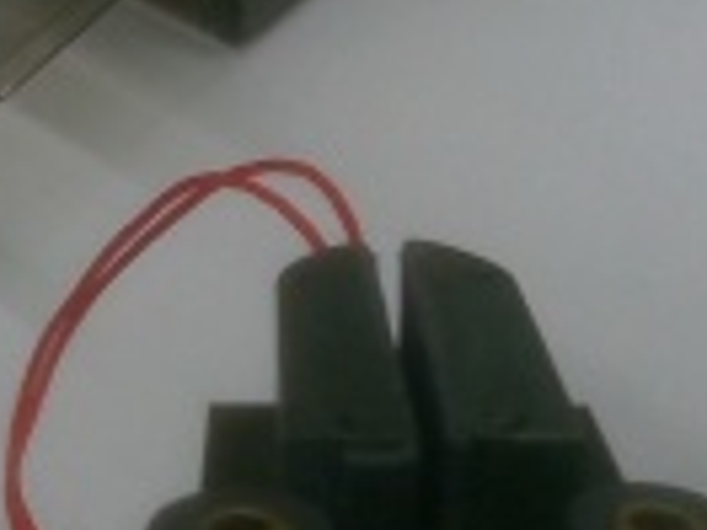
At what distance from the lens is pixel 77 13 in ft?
0.720

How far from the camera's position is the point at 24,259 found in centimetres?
23.2

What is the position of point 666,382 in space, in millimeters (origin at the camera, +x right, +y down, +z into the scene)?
(56, 21, 215)

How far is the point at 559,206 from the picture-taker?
24.0cm

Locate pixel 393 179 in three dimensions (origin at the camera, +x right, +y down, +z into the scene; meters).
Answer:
(0.008, -0.018, 0.245)

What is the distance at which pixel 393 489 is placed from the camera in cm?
7.7

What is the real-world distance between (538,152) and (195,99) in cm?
7.6

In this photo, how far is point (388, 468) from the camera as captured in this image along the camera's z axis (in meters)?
0.077

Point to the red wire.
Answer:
(29, 398)

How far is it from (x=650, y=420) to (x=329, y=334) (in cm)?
13.2

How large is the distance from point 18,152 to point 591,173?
0.123m

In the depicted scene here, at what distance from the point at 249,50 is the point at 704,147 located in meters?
0.103

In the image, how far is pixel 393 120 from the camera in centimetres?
25.5

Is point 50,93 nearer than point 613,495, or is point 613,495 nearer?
point 613,495

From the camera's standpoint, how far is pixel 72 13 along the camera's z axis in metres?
0.219

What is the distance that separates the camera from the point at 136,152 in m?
0.250
